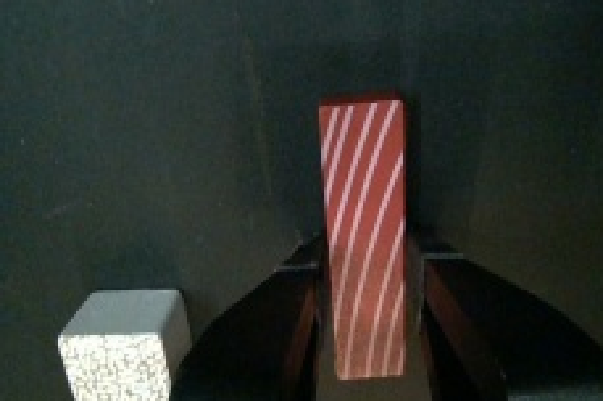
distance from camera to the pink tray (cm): no pink tray visible
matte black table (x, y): <159, 30>
